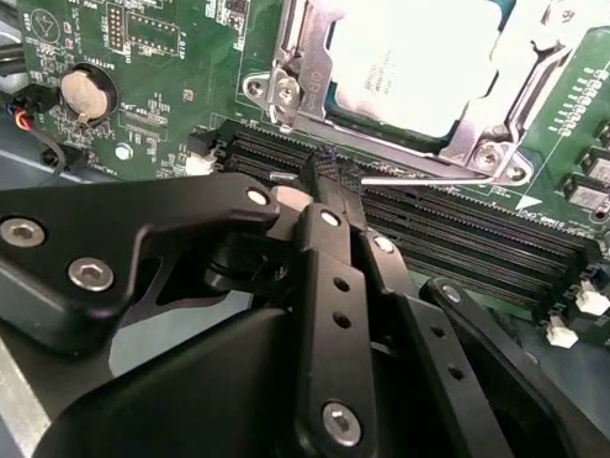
Ranking the point at (524, 238) and the point at (10, 163) by distance from the camera, which comes out farther? -> Of the point at (524, 238) and the point at (10, 163), the one farther from the camera is the point at (10, 163).
Could you figure out which of the point at (583, 131) and the point at (75, 327) is farther away? -> Of the point at (583, 131) and the point at (75, 327), the one farther from the camera is the point at (583, 131).
farther from camera: the silvery cpu cover at (308, 47) or the point at (159, 156)? -> Seen from the camera, of the silvery cpu cover at (308, 47) and the point at (159, 156) the further one is the point at (159, 156).
What is the distance between the camera and the green circuit board at (180, 37)? -> The green circuit board at (180, 37) lies at roughly 167 millimetres from the camera.
Tell me the distance from the camera to the point at (359, 312). -> In this image, the depth of the point at (359, 312) is roughly 88 millimetres.
The green circuit board at (180, 37) is how far from the silvery cpu cover at (308, 47)? -> In the real scene, the silvery cpu cover at (308, 47) and the green circuit board at (180, 37) are separated by 48 millimetres, point to point.
